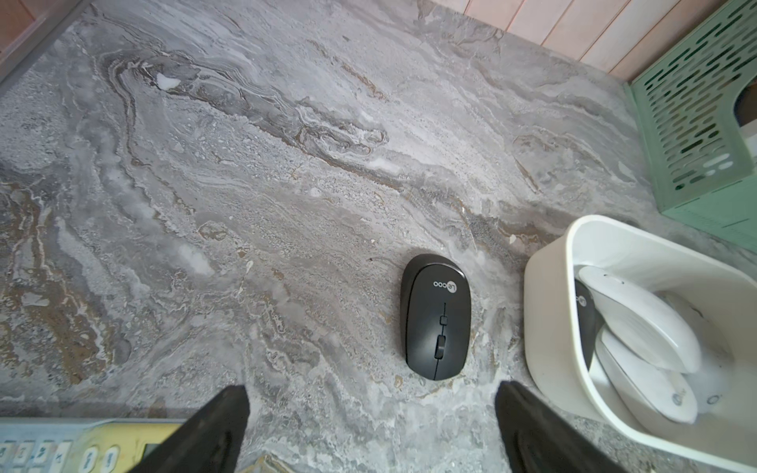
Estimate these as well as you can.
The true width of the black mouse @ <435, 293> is 5.7cm.
